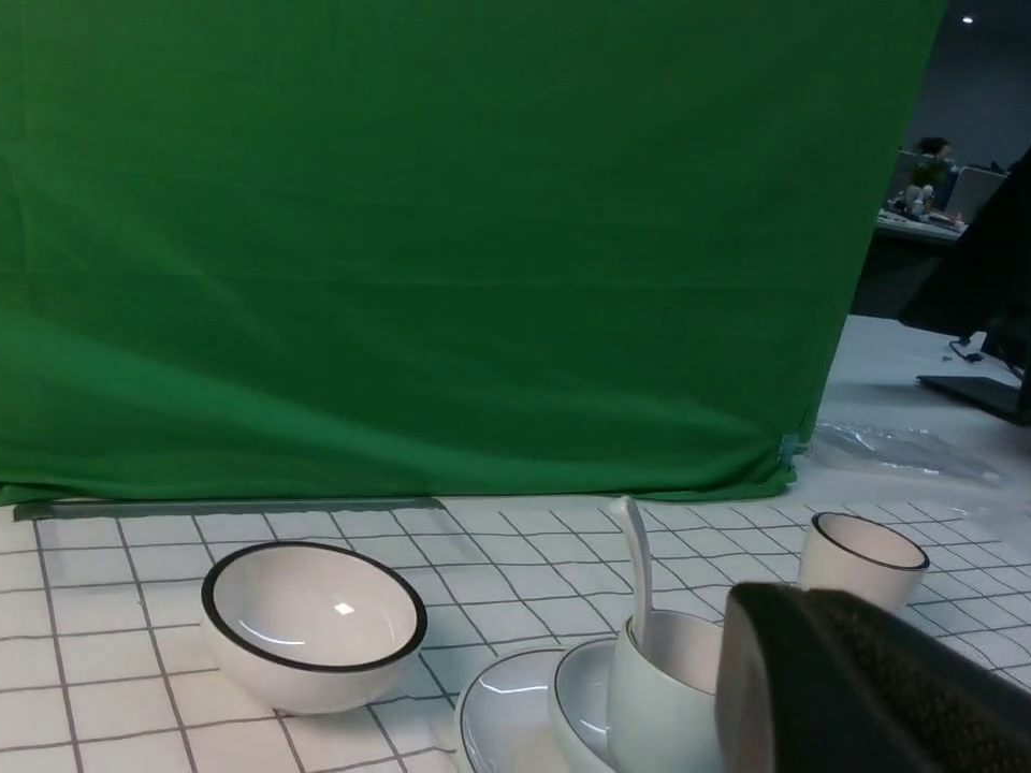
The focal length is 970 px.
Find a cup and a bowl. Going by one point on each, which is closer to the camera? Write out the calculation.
Cup: pixel (863, 559), depth ≈ 64.1 cm
Bowl: pixel (315, 618), depth ≈ 51.4 cm
Compare the depths: 51.4 < 64.1
Closer to the camera: bowl
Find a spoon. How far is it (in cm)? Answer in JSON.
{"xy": [643, 578], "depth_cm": 46.0}
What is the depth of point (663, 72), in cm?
71.4
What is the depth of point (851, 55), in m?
0.784
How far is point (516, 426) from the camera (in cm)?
77.1
